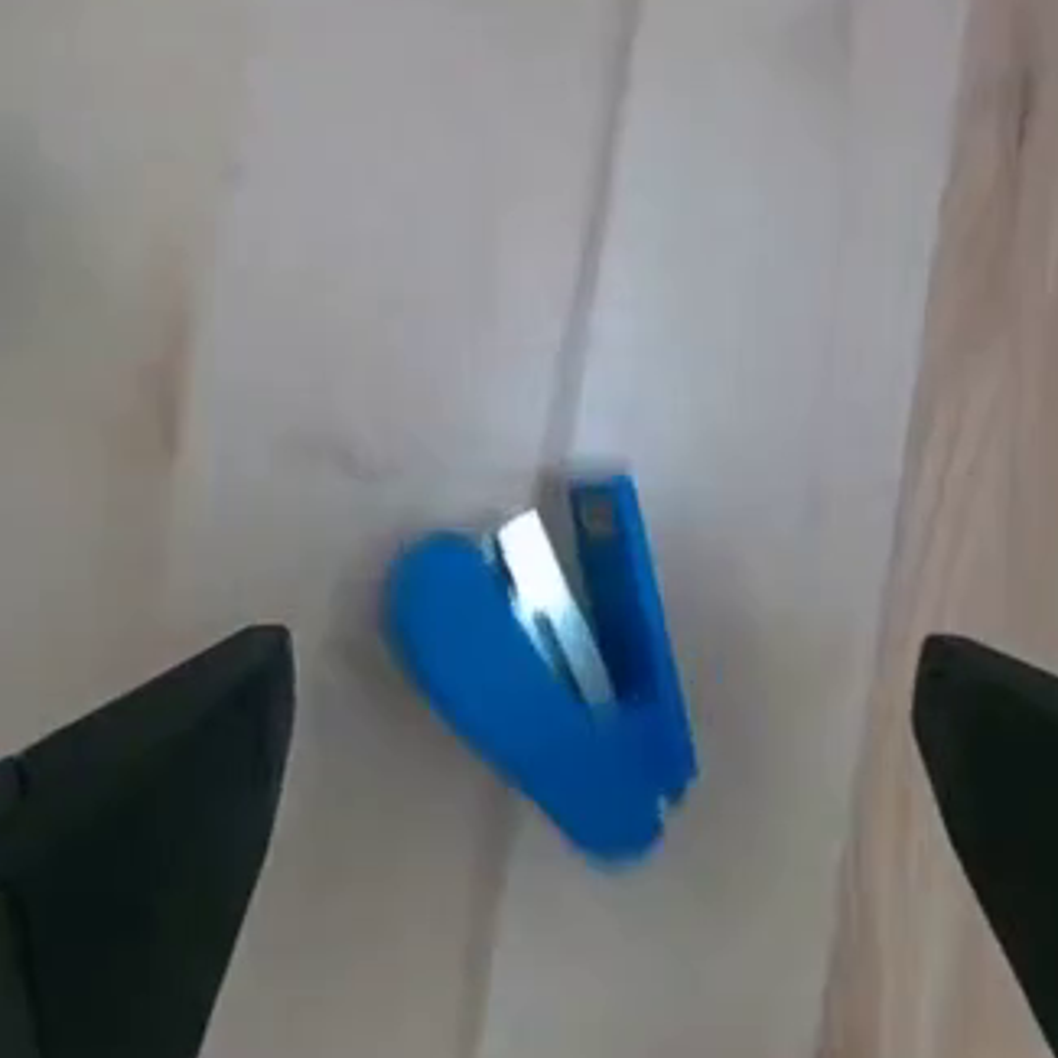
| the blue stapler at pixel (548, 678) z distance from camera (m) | 0.114 |
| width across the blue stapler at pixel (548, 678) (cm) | 2.7 |
